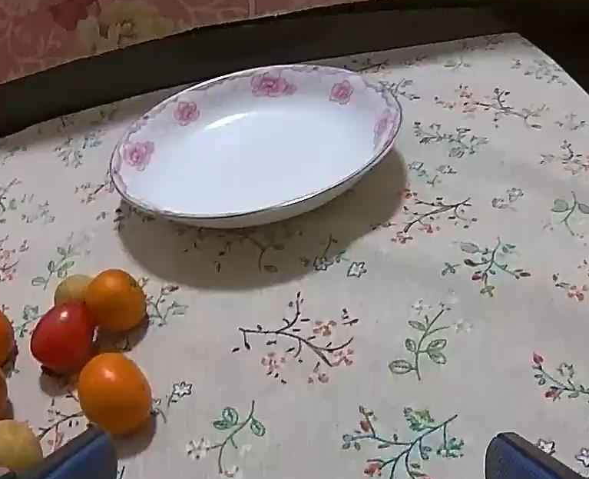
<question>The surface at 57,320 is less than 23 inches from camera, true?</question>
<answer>Yes</answer>
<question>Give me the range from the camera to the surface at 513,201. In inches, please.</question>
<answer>12.2 inches from the camera.</answer>
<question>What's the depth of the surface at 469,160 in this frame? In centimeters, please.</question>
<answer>Somewhere near 34.4 centimeters.</answer>
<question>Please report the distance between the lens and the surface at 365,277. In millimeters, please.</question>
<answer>Somewhere near 281 millimeters.</answer>
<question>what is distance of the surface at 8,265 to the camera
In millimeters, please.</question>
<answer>Maybe 332 millimeters.</answer>
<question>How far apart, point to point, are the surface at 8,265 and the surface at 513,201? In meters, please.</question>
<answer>About 0.310 meters apart.</answer>
